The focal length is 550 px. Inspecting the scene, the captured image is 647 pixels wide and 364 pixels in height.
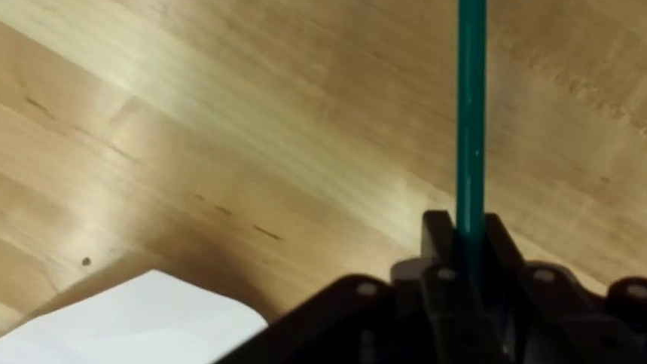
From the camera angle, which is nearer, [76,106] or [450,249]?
[450,249]

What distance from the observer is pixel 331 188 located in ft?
0.668

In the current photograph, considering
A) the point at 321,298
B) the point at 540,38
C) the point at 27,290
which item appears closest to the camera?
the point at 321,298

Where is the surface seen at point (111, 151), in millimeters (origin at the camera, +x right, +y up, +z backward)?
(-77, 11, -208)

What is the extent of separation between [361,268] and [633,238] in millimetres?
102

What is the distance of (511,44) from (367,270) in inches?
3.84

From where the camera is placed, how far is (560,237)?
200mm

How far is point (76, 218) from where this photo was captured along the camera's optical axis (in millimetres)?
218

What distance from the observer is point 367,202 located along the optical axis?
0.668 feet

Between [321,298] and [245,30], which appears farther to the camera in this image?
[245,30]

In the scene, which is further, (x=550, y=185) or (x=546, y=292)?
(x=550, y=185)

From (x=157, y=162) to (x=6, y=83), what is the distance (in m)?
0.058

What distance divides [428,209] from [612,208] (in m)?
0.067

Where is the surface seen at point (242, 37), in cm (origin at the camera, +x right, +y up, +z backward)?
(-2.7, 4.9, -19.1)

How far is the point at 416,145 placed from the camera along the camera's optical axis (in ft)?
0.640

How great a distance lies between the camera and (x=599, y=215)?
0.196 metres

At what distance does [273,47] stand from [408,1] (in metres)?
0.048

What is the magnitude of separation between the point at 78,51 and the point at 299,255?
0.106 m

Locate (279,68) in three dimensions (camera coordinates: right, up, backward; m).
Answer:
(-0.015, 0.039, -0.192)

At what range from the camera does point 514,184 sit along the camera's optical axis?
0.195m

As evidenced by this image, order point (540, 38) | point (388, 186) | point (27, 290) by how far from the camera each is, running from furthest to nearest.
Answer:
point (27, 290)
point (388, 186)
point (540, 38)

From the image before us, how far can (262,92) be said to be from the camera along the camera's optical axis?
0.196 m

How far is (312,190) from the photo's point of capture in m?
0.205
